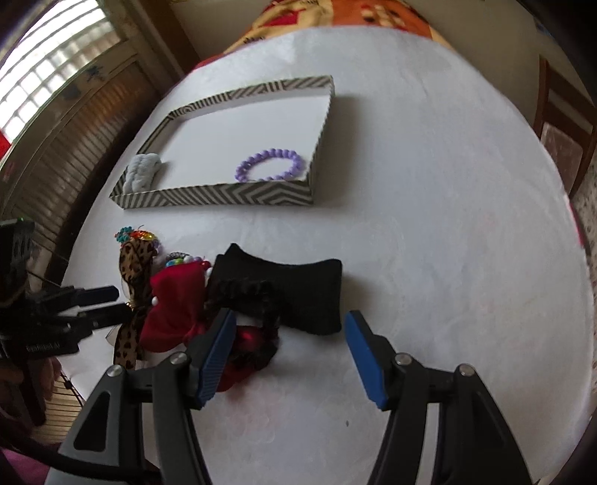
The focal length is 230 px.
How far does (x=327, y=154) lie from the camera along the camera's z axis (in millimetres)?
229

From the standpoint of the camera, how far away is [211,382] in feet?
0.24

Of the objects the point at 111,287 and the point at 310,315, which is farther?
the point at 111,287

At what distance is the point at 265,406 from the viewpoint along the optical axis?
5.69 inches

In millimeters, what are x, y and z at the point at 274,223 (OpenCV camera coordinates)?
(-13, -29, 208)

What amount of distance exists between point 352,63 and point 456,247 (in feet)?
1.15

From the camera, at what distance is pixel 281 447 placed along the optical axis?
12.7 centimetres

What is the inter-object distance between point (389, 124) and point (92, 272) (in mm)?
483

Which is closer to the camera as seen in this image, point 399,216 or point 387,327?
point 387,327

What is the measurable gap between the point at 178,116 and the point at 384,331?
0.50 metres

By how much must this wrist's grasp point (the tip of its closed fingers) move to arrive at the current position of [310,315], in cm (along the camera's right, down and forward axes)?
(1.3, 0.2, 1.2)

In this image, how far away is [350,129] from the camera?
239 millimetres

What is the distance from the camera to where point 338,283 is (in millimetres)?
143

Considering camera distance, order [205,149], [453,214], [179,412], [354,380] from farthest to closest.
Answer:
[205,149] → [453,214] → [354,380] → [179,412]

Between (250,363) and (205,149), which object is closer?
(250,363)

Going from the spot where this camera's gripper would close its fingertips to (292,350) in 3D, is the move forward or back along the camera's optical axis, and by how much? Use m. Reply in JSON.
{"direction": "forward", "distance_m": 0.030}

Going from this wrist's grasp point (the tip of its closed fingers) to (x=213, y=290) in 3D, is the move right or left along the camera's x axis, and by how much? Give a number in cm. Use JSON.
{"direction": "left", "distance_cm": 5.6}

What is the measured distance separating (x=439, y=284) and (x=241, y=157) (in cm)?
25.3

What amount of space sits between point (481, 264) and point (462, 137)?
17.5 centimetres

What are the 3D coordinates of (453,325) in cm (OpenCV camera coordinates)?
(12.3, 5.3, 13.3)

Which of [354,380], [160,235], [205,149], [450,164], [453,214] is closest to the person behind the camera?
[354,380]

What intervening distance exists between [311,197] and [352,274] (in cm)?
7.5

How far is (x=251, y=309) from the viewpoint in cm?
14.7

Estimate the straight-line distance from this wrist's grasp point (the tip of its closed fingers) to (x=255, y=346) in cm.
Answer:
4.4

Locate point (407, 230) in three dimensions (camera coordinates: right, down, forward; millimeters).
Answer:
(100, -21, 173)

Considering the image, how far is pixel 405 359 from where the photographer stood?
0.235ft

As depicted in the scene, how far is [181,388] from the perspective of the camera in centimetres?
6.2
